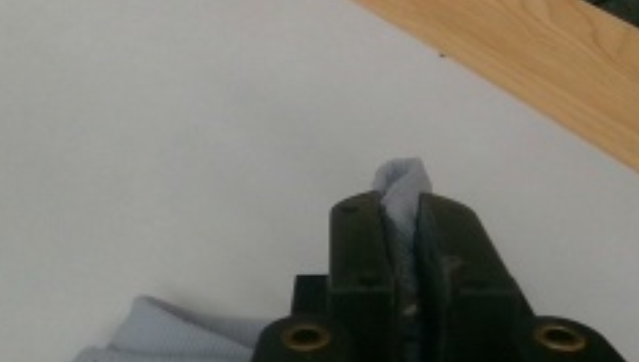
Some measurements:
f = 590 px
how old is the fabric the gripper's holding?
Can't tell its age from a photo.
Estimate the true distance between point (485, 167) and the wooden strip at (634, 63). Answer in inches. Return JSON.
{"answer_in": 4.5}
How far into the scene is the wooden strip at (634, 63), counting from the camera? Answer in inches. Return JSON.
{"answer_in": 10.5}
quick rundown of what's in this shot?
A black gripper at the bottom is pinching a fold of light blue-grey fabric, with more of the fabric lying at the lower left. Behind it is a plain whitish surface, and a light wooden strip crosses the top right corner.
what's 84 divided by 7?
84 divided by 7 is 12.
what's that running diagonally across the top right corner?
a light wooden strip
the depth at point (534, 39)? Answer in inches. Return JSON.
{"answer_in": 10.9}
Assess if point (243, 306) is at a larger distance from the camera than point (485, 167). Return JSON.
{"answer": false}
